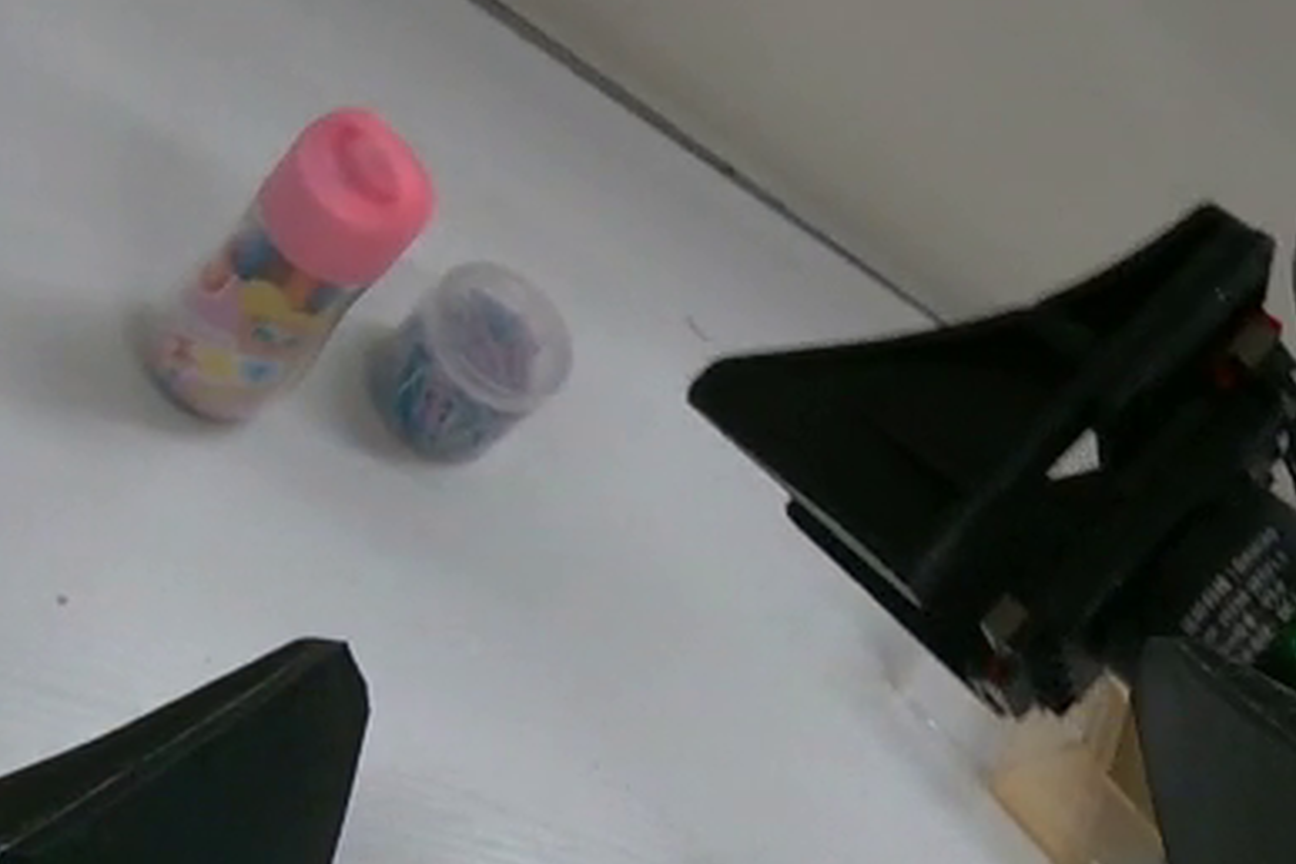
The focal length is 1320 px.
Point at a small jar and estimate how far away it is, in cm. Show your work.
Location: (477, 353)
Edge pixels: (399, 436), (541, 294)
Size in pixels = √((541 - 399)² + (436 - 294)²) = 201 px
True size ≈ 7.6 cm
Distance from the camera = focal length · true size / size in pixels = 1320 · 7.6 / 201 = 49.9 cm
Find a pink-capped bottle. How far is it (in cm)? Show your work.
Location: (343, 202)
Edge pixels: (238, 227), (344, 314)
Size in pixels = √((344 - 238)² + (314 - 227)²) = 137 px
True size ≈ 3.8 cm
Distance from the camera = focal length · true size / size in pixels = 1320 · 3.8 / 137 = 36.6 cm
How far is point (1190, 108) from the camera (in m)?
0.714
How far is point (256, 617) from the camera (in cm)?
42.1
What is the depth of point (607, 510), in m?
0.546
